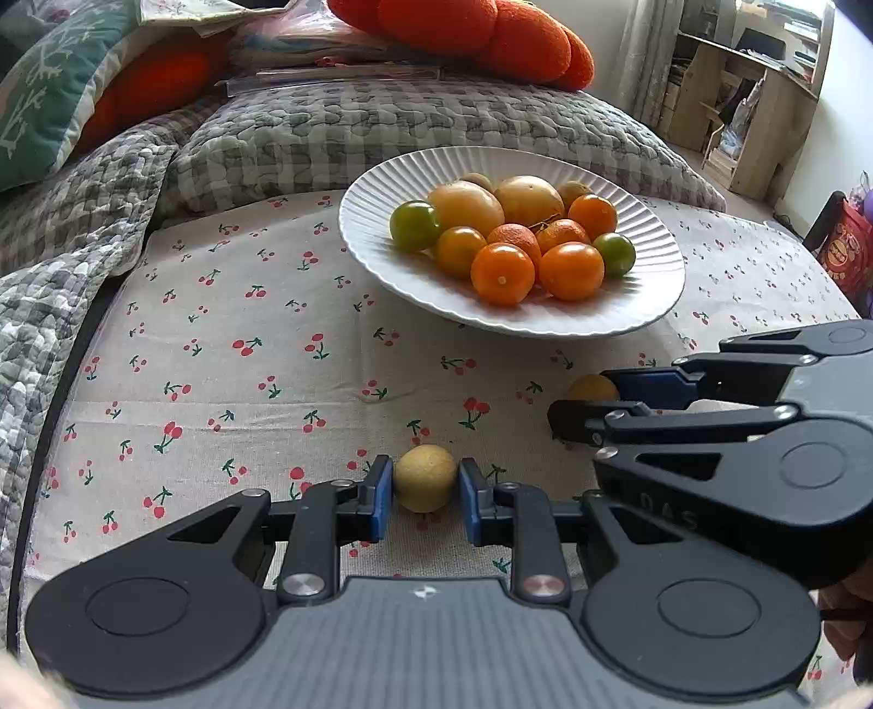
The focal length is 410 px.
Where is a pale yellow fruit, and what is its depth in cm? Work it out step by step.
Position in the image: (424, 478)
Opposite edges: (423, 514), (427, 443)
Size in pixels = √((427 - 423)² + (514 - 443)²) = 71 px
Actual size ≈ 2.6 cm
Distance from the camera = focal length × actual size / size in pixels = 410 × 2.6 / 71 = 15.0 cm
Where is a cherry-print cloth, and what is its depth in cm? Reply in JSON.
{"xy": [229, 338], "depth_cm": 21.3}
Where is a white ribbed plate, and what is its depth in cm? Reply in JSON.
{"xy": [650, 284], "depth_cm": 20.1}
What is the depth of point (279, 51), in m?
0.39
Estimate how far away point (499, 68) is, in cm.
36.2
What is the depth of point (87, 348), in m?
0.20
